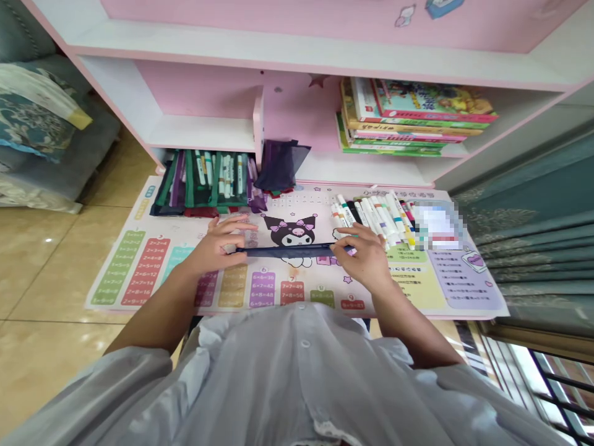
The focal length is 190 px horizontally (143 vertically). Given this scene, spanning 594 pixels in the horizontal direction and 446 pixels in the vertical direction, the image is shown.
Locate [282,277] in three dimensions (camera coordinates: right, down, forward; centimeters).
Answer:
(-3.1, 14.9, 39.2)

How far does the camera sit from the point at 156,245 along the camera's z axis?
0.378m

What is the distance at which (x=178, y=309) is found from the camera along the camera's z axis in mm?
284

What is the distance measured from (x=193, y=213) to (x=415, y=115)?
0.483 meters

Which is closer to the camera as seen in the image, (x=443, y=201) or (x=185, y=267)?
(x=185, y=267)

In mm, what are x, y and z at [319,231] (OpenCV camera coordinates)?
(50, 27, 463)

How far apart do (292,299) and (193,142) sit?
0.501m

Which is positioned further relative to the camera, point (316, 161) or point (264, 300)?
point (316, 161)

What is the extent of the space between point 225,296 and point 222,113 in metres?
0.557

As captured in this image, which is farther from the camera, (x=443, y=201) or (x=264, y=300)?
(x=443, y=201)

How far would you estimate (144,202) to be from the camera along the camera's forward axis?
420mm

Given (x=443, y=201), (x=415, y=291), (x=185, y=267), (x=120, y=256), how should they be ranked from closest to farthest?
(x=185, y=267) < (x=120, y=256) < (x=415, y=291) < (x=443, y=201)

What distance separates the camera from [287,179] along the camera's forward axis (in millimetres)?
469

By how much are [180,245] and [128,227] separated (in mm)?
133

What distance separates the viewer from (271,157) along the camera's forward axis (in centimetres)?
51.7

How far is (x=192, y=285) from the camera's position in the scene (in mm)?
294

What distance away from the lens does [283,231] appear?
1.460 ft

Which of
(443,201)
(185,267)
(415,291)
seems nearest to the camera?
(185,267)

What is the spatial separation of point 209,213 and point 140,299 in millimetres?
251

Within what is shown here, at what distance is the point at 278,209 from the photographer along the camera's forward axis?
1.552 ft

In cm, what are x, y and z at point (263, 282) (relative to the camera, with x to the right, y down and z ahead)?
(-6.9, 15.8, 38.0)

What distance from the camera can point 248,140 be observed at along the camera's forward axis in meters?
0.446

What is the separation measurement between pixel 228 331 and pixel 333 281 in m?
0.236
